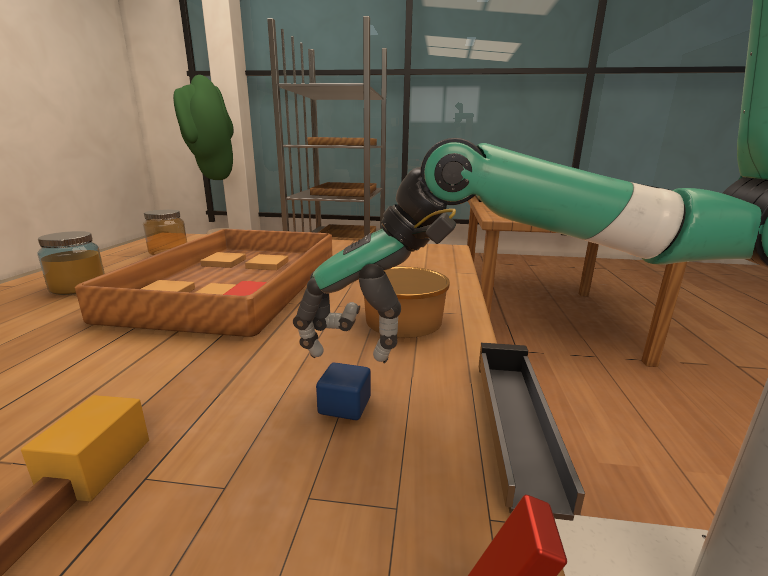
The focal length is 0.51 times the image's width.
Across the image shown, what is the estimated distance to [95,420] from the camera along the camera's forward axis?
0.43 m

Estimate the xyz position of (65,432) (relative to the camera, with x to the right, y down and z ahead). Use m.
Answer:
(-0.324, 0.147, 0.408)

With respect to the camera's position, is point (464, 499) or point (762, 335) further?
point (762, 335)

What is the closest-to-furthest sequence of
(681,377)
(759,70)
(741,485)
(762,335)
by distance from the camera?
(759,70), (741,485), (681,377), (762,335)

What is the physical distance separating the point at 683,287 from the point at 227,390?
12.541 ft

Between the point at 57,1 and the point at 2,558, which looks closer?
the point at 2,558

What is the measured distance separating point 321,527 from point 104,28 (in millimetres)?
5015

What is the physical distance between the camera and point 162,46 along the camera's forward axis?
3993 millimetres

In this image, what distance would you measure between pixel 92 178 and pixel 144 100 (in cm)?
106.8

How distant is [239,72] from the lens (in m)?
3.73

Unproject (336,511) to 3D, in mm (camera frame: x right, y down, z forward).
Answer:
(-47, 219, 394)

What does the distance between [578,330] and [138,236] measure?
4.37 metres

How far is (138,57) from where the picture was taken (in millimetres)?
4057

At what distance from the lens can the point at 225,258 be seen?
1.13 metres

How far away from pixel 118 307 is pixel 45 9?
399.1 cm

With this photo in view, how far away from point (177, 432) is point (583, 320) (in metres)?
2.66

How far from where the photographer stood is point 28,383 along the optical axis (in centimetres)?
59.4

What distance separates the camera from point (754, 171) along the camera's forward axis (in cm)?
44.0

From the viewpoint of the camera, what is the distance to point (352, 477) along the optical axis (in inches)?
17.11

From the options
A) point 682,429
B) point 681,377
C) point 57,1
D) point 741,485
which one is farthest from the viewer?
point 57,1

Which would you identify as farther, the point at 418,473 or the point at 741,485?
the point at 741,485

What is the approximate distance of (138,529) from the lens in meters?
0.37

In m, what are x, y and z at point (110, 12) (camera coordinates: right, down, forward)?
(-2.605, -2.625, 3.827)
